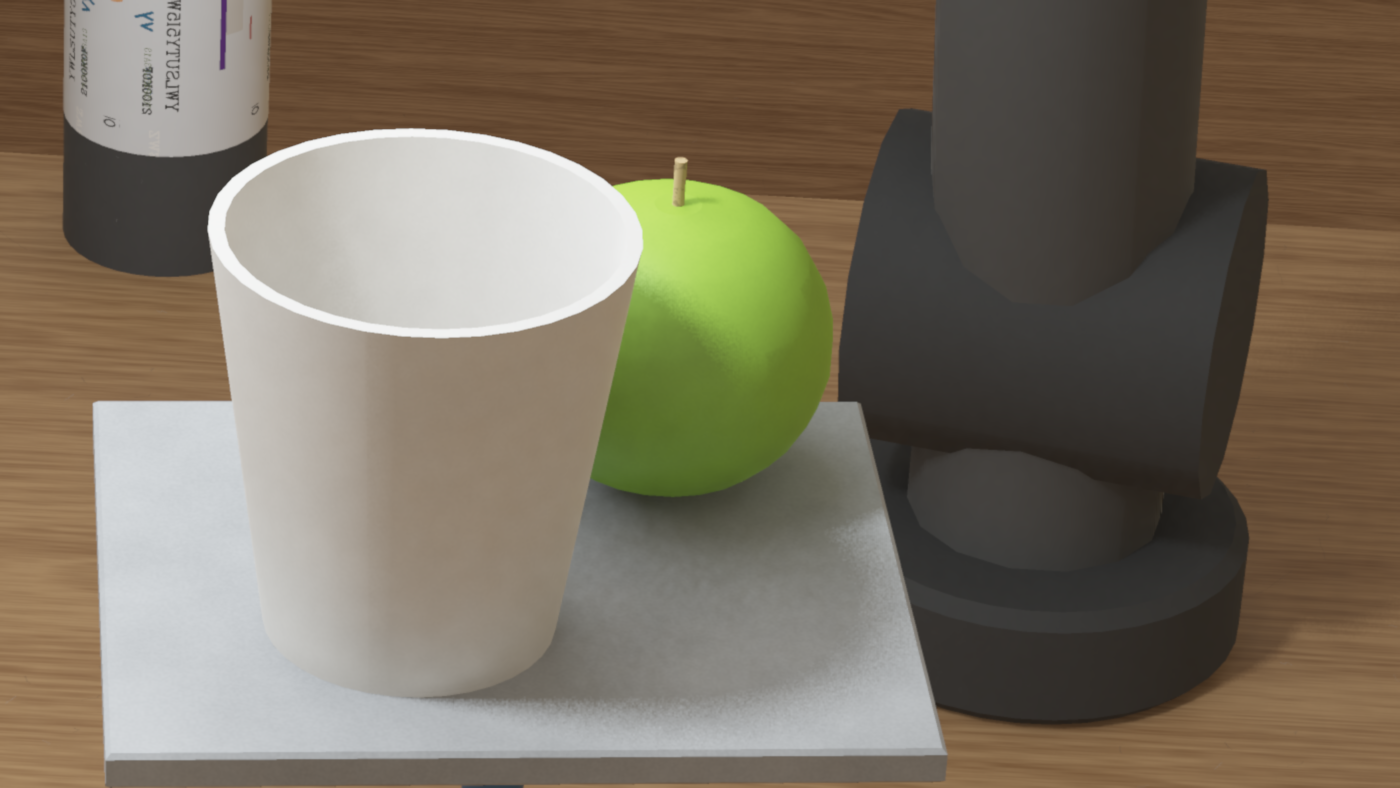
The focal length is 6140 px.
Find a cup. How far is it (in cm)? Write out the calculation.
Pixel: (412, 430)
Edges: (410, 129), (488, 686)
Size in pixels = √((488 - 410)² + (686 - 129)²) = 562 px
Physical size ≈ 11.2 cm
Distance = focal length · physical size / size in pixels = 6140 · 11.2 / 562 = 122.4 cm
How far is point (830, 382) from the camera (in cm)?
177.1
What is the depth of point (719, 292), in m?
1.238
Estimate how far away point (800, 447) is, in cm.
129.5
